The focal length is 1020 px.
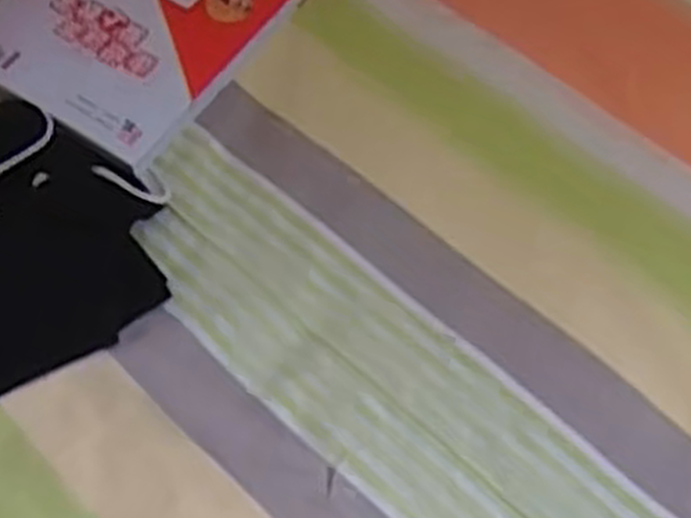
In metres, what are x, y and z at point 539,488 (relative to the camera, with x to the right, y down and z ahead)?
(0.098, 0.117, 0.531)

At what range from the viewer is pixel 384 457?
1.754 feet

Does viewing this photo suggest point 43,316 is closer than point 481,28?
Yes

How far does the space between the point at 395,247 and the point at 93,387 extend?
19.2 cm

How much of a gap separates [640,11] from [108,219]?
369 mm

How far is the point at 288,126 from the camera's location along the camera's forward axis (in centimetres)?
64.8

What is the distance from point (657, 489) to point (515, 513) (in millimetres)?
72

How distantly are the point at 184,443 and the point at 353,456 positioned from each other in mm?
88

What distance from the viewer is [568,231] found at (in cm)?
60.0

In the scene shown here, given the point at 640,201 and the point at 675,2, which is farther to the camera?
the point at 675,2

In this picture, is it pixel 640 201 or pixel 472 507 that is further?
pixel 640 201

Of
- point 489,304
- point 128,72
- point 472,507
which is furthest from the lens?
point 128,72

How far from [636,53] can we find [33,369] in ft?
1.409

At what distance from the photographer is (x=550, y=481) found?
1.749 ft

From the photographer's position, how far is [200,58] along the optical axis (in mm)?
659

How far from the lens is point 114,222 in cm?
58.7

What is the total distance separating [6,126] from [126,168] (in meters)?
0.080

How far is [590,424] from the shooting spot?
0.547m

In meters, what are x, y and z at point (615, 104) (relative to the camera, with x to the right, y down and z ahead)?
(0.177, -0.102, 0.690)

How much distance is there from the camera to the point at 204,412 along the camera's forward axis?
21.21 inches

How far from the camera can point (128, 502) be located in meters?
0.518

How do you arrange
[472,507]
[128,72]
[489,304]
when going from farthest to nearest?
1. [128,72]
2. [489,304]
3. [472,507]

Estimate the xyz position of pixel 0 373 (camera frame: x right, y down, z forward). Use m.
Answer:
(-0.186, 0.062, 0.542)
